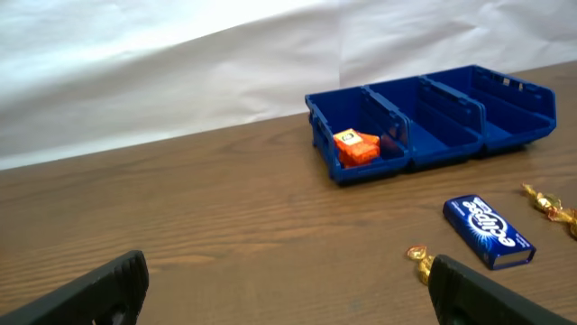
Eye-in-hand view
Prompt: Give the distance from the end effector fingertips to the gold-wrapped candy located at x=545, y=202. (Unit: cm) Format: JSON
Response: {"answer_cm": 35.7}

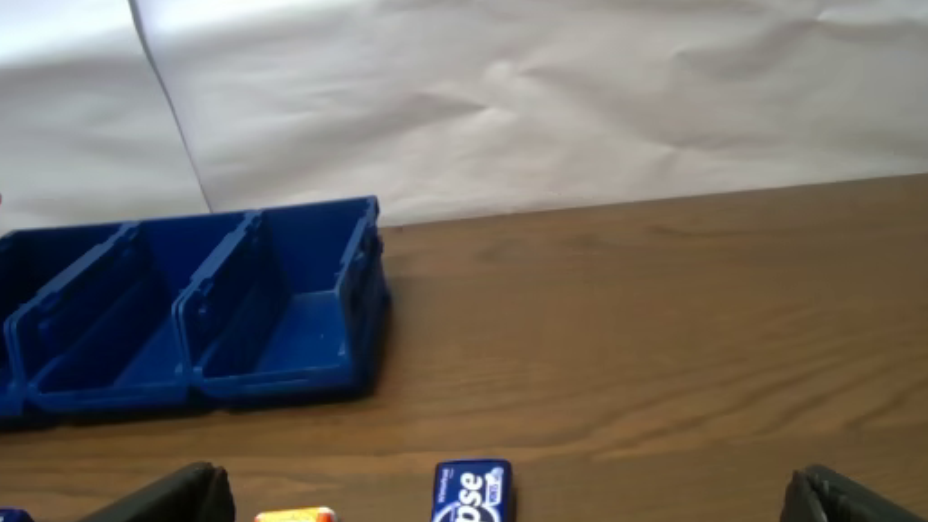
Prompt: Give the distance from the end effector fingertips to the blue mint box located at x=472, y=519. (Unit: cm) Format: JSON
Response: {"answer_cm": 18.5}

